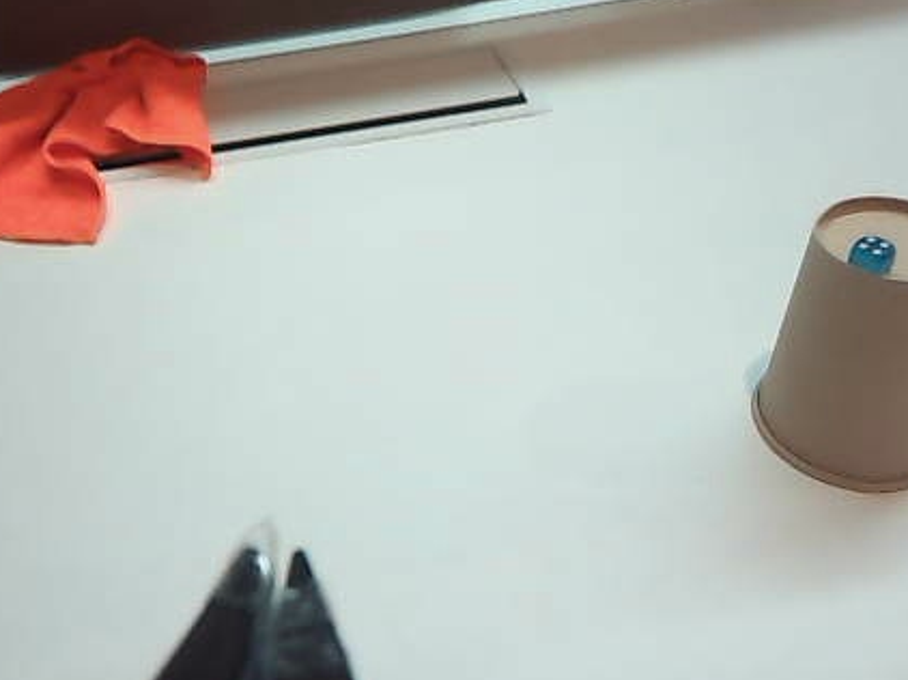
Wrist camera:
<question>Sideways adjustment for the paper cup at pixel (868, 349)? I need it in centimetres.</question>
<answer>right by 18.6 centimetres</answer>
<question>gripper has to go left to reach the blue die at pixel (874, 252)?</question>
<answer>no</answer>
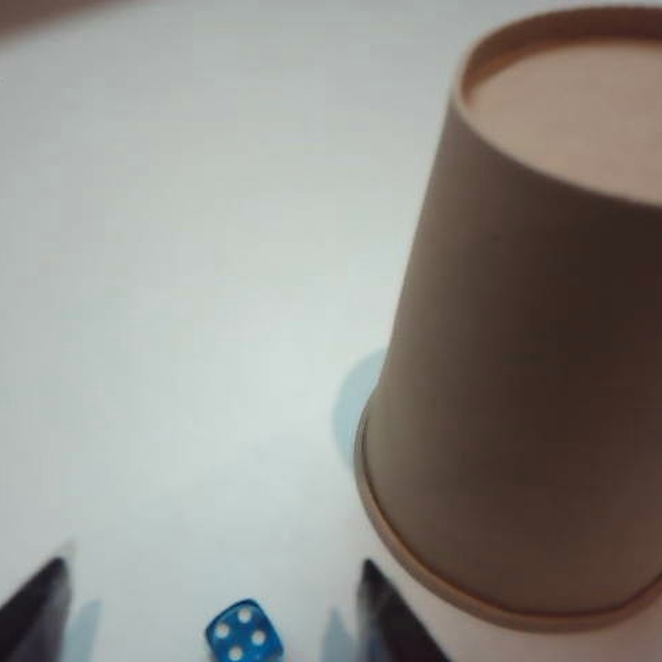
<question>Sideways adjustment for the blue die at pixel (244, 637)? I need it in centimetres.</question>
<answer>right by 0.4 centimetres</answer>
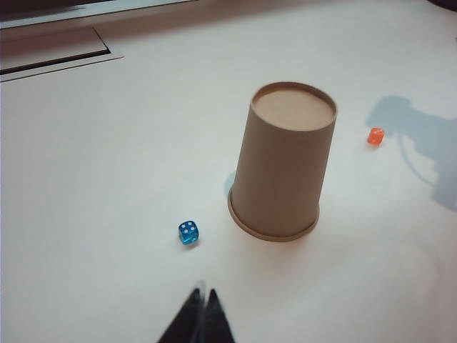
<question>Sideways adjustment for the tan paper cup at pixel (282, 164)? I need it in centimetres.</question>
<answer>right by 3.7 centimetres</answer>
